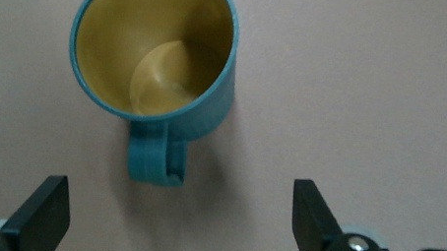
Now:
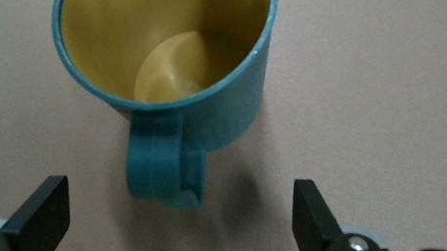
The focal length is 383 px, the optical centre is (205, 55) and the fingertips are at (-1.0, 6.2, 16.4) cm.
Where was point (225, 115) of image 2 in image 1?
[202, 118]
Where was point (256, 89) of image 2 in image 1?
[227, 95]
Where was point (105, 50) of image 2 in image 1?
[107, 64]
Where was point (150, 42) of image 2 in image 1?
[141, 52]
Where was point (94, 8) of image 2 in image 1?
[98, 35]
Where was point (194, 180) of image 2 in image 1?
[178, 163]
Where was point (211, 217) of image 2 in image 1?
[192, 194]
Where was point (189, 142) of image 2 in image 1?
[173, 137]
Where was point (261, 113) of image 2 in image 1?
[233, 110]
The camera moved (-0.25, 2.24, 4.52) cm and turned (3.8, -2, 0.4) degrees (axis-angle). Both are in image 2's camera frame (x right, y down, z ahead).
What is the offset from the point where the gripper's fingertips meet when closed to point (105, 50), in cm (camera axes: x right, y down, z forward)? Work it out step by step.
In image 1: (107, 64)
Lens distortion: small
Without the rotation = (107, 64) rotated by (-3.8, 2, -0.4) degrees = (121, 90)
Parallax in y = 90 − 50 = 40 px
Pixels from centre = 90 − 55 = 35 px
Depth = (focal length × move down − pixels from centre × move ahead) ÷ parallax = (383 × 2.24 − 35 × 4.52) ÷ 40 = (857.92 − 158.2) ÷ 40 = 699.72 ÷ 40 = 17.5 cm
Right of the camera = (x − centre x) × depth ÷ focal length = (105 − 205) × 17.5 ÷ 383 = -4.6 cm
Down from the camera = (y − centre y) × depth ÷ focal length = (50 − 55) × 17.5 ÷ 383 = -0.2 cm
Offset = (right, down, depth) − fingertips = (-4.6, -0.2, 17.5) − (-1.0, 6.2, 16.4) = (-3.6, -6.4, 1.1) cm
Between the fingers? no
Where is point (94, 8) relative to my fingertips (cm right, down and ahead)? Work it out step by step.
In image 1: (98, 35)
Lens distortion: small
Without the rotation = (98, 35) rotated by (-3.8, 2, -0.4) degrees = (112, 61)
Parallax in y = 61 − 8 = 53 px
Pixels from centre = 61 − 55 = 6 px
Depth = (focal length × move down − pixels from centre × move ahead) ÷ parallax = (383 × 2.24 − 6 × 4.52) ÷ 53 = (857.92 − 27.12) ÷ 53 = 830.8 ÷ 53 = 15.7 cm
Right of the camera = (x − centre x) × depth ÷ focal length = (94 − 205) × 15.7 ÷ 383 = -4.6 cm
Down from the camera = (y − centre y) × depth ÷ focal length = (8 − 55) × 15.7 ÷ 383 = -1.9 cm
Offset = (right, down, depth) − fingertips = (-4.6, -1.9, 15.7) − (-1.0, 6.2, 16.4) = (-3.6, -8.1, -0.7) cm
Between the fingers? no
